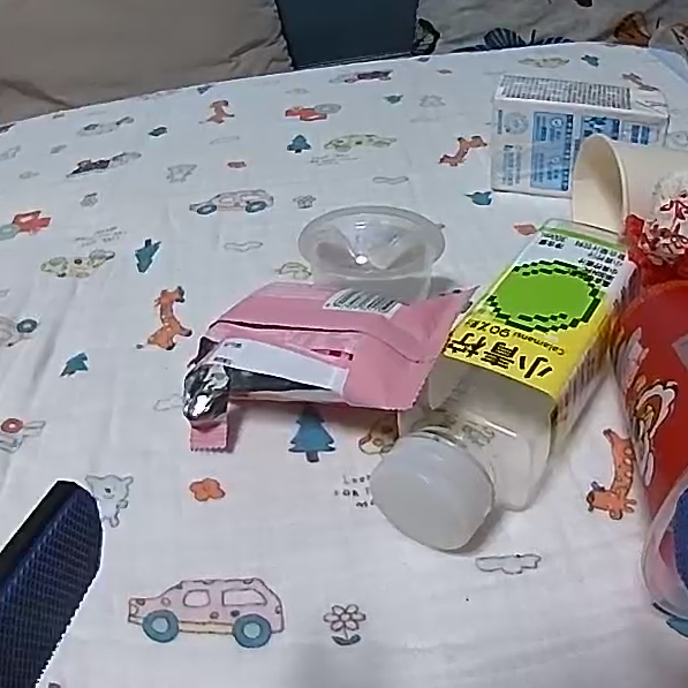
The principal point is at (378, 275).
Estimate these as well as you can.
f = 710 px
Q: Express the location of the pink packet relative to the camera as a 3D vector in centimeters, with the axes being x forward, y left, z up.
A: 27.1, 3.2, -2.1
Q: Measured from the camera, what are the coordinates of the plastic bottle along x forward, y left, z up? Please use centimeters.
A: 25.0, -5.0, -2.8
